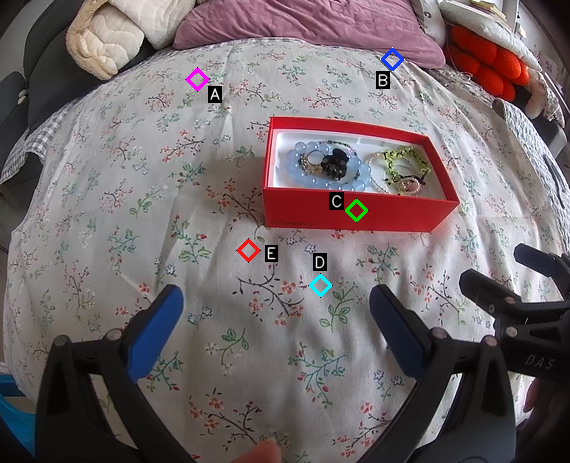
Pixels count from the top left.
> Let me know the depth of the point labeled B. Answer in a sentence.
The range from the camera to the point labeled B is 36.1 cm.
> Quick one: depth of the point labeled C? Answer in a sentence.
The camera sees the point labeled C at a depth of 17.5 cm.
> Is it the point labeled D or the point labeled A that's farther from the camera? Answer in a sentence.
In terms of distance to the camera, between the point labeled D and the point labeled A the larger belongs to the point labeled A.
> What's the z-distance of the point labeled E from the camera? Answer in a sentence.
The point labeled E lies at roughly 18.7 cm from the camera.
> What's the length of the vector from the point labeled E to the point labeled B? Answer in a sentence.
The direct distance between the point labeled E and the point labeled B works out to 53.9 cm.
